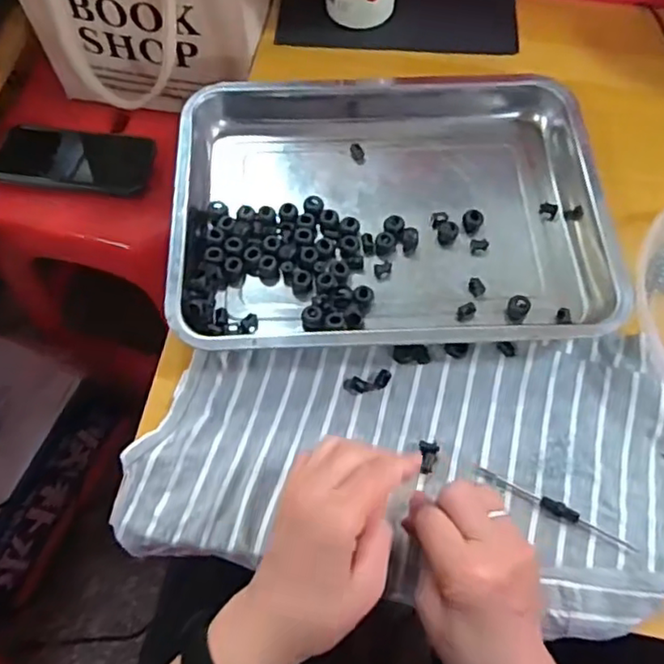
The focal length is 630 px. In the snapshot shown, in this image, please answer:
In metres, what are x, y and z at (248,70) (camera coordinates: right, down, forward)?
(-0.084, -0.262, 0.618)

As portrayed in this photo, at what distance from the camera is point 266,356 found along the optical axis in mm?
495

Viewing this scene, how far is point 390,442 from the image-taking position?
1.547ft

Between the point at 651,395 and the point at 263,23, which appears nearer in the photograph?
the point at 651,395

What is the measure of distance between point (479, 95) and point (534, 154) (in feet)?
0.257

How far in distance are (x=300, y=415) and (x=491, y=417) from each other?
14.3cm

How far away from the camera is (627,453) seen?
470mm

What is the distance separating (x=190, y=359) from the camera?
49.3cm

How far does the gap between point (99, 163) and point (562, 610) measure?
2.390 ft

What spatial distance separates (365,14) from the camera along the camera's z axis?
615mm

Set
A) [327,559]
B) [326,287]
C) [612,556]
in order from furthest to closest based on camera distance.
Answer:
1. [326,287]
2. [612,556]
3. [327,559]

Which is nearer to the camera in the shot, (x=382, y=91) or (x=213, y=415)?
(x=213, y=415)

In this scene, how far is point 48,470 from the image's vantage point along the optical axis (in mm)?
839

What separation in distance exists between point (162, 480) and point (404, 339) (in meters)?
0.205

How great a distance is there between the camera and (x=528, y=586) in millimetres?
386

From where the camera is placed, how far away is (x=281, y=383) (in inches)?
19.14

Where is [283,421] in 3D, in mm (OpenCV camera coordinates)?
(-36, 66, 474)

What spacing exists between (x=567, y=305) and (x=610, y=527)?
166 millimetres

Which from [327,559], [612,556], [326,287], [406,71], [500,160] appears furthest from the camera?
[406,71]

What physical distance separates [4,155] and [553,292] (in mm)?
600

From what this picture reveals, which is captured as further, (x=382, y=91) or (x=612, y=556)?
(x=382, y=91)

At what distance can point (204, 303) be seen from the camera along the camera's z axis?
1.600 feet

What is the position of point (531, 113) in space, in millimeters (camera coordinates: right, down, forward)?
(182, -200, 572)
